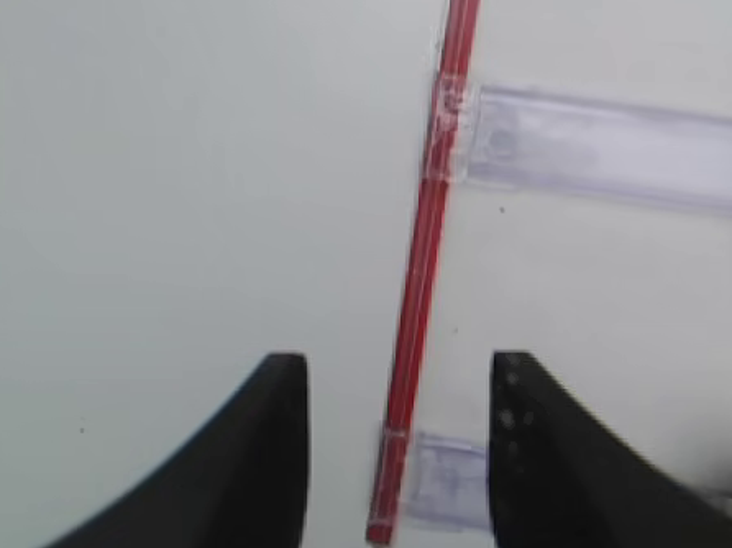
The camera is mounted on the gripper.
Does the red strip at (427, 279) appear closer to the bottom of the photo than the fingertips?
no
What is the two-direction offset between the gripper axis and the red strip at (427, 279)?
0.5 in right, 2.4 in down
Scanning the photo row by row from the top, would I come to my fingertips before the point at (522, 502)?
yes
